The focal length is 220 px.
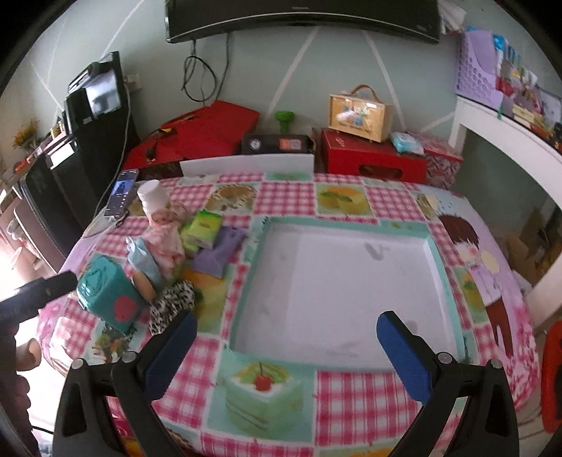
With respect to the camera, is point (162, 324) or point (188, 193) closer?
point (162, 324)

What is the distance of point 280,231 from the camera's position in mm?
373

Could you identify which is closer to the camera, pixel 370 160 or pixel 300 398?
pixel 300 398

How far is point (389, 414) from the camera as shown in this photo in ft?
0.54

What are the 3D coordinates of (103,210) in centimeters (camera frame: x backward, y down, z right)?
(-47.0, -11.1, -54.0)

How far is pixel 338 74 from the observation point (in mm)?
579

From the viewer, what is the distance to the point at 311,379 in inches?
8.26

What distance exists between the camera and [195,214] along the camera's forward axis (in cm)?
43.1

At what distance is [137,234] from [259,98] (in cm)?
65.3

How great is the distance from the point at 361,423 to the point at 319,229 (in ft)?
0.98

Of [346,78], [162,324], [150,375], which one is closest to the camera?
[150,375]

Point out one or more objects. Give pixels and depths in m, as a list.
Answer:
- scrunchie (172, 304): 0.246 m
- checked table (351, 404): 0.182 m
- tray (249, 284): 0.295 m

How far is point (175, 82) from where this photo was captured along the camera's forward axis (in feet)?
1.99

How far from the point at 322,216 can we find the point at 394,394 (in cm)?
32.6

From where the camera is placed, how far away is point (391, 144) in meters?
0.61

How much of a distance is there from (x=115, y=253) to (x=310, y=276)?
402 mm

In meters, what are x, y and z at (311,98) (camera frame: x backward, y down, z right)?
(-0.665, -0.557, 0.100)

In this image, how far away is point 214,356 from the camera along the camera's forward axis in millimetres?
233
